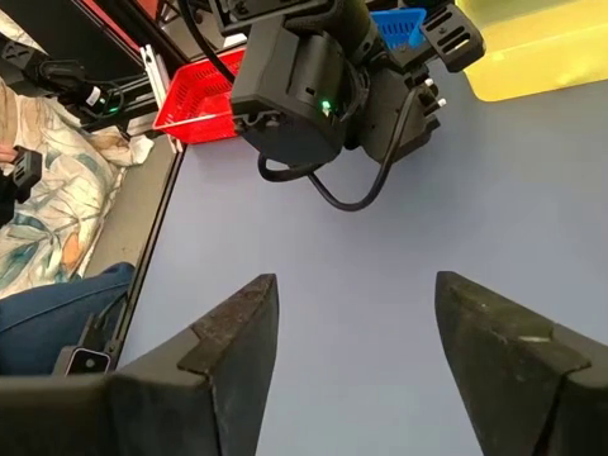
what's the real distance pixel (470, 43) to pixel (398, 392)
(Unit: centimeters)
26.1 cm
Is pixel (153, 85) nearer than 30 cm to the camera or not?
nope
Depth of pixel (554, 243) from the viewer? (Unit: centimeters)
30.8 cm
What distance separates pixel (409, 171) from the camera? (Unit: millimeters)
402 mm
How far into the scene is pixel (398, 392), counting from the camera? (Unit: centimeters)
31.5 cm
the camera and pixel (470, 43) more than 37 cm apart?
nope
